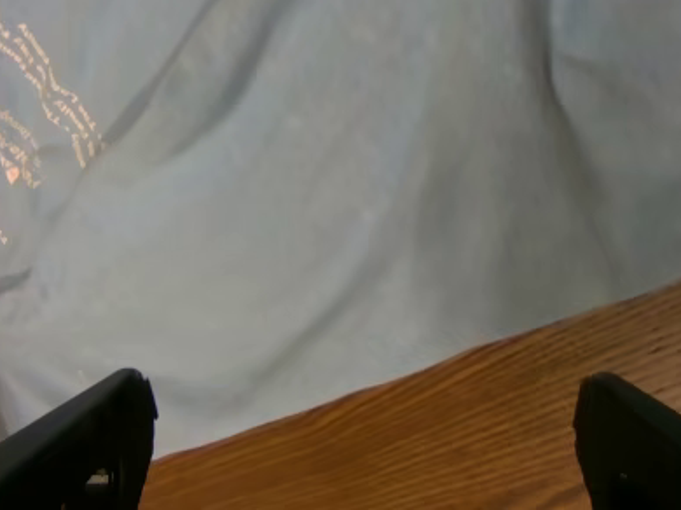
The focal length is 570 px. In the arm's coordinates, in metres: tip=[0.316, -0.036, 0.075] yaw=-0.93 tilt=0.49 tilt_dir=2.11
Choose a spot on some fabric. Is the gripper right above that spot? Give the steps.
Fabric: at (311, 126)
Where the gripper would land: (503, 218)
Error right in the image ≈ -0.066 m
Error up in the image ≈ 0.018 m
Image right, in the arm's axes = (cos(yaw), sin(yaw)) = (cos(-0.93), sin(-0.93)) = (0.598, -0.802)
Image up, in the arm's axes = (-sin(yaw), cos(yaw)) = (0.802, 0.598)
Move = error right × image right + error up × image up = -0.066 × (0.598, -0.802) + 0.018 × (0.802, 0.598) = (-0.025, 0.064) m
Target = tip + move = (0.316, -0.036) + (-0.025, 0.064) = (0.291, 0.028) m
Distance to move = √((-0.025)² + 0.064²) = 0.069 m
Lined up (within 0.02 m)? 0.069 ≥ 0.02, so no
